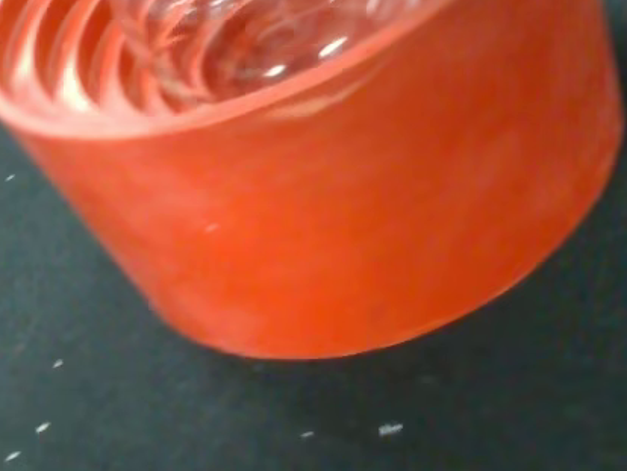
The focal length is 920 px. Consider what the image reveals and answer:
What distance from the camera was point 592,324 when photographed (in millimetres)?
131

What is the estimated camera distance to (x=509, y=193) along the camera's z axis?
0.428ft

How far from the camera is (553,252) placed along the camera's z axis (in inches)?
5.58

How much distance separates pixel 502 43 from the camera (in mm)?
118

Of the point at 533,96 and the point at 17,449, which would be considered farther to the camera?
the point at 17,449

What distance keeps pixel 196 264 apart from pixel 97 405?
3.9cm

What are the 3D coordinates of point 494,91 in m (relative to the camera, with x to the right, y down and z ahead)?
(0.023, -0.018, 0.120)

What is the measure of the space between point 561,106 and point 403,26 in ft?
0.111

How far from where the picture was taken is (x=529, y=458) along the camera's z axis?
12.2 cm

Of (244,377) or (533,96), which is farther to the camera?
(244,377)

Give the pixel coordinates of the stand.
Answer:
[367, 193]

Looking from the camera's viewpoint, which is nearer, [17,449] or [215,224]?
[215,224]

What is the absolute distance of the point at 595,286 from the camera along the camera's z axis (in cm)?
13.5

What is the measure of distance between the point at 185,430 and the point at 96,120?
5.0cm

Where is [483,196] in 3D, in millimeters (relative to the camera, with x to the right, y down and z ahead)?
(23, -5, 128)

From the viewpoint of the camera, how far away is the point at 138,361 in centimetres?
15.7

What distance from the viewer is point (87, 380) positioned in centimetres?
15.8

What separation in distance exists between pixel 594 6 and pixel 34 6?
0.091 metres
